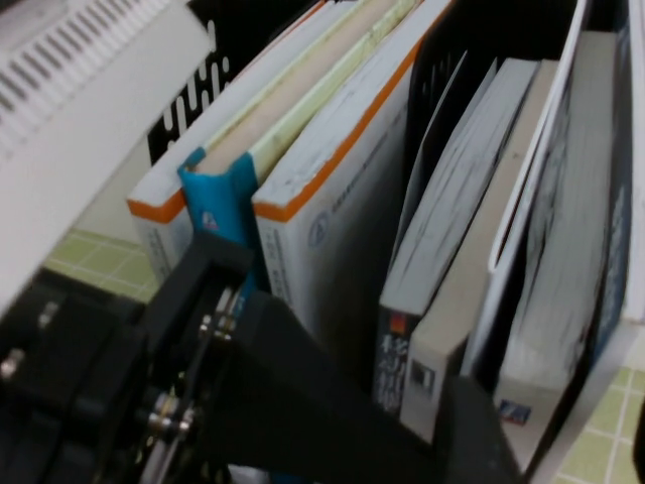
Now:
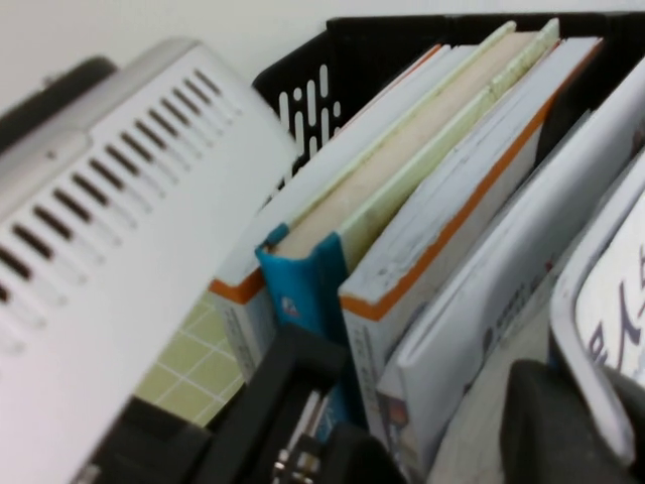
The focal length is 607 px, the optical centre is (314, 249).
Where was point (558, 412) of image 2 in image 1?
on the gripper
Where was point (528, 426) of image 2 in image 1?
on the gripper
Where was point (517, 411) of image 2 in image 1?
on the gripper
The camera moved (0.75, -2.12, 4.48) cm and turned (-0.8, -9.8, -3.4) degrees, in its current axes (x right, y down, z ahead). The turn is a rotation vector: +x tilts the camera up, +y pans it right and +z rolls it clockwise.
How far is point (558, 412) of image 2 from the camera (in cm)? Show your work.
Same point in image 1: it moves with the camera, so can't triangulate
Depth by eye ≈ 9.5 cm
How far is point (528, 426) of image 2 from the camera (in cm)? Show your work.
Same point in image 1: it moves with the camera, so can't triangulate
Depth by eye ≈ 9.6 cm
